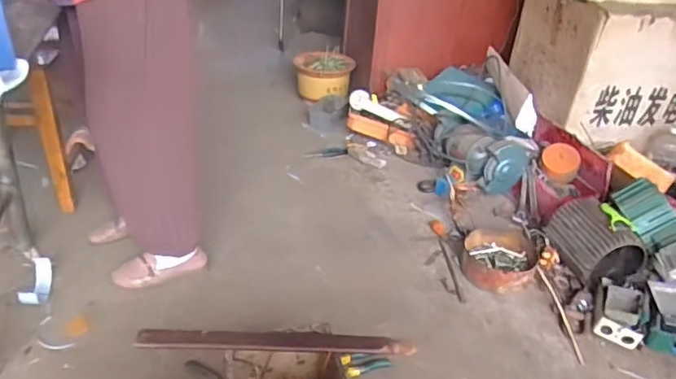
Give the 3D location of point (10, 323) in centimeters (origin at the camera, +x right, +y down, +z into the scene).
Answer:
(-73.8, 30.2, 121.4)

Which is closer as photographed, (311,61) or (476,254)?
(476,254)

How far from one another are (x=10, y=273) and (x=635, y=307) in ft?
5.018

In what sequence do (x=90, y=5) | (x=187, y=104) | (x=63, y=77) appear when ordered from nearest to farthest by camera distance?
1. (x=90, y=5)
2. (x=187, y=104)
3. (x=63, y=77)

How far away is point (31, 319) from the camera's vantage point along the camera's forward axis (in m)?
1.225

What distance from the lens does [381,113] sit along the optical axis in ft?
6.844

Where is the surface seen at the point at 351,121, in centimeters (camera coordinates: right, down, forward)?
(5.3, -26.8, 211.9)

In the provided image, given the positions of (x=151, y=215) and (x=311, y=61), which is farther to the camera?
(x=311, y=61)

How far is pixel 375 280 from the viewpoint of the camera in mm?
1451

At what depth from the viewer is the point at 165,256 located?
1353mm

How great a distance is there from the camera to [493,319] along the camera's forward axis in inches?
52.73

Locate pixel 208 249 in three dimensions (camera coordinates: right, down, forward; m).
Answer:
(-0.339, 0.157, 1.411)

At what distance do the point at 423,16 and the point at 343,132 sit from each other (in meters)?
0.559

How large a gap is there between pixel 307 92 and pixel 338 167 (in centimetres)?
56.0

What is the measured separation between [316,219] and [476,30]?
3.587ft

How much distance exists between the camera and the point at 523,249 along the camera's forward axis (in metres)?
1.518

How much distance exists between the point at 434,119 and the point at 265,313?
105.3cm

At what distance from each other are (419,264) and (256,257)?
453 mm

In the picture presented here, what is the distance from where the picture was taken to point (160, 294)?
4.274ft

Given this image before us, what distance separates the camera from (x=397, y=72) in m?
2.098

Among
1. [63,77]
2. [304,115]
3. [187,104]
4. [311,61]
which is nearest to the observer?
[187,104]

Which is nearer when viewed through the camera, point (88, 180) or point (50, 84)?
point (50, 84)

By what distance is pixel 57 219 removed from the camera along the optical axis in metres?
1.572
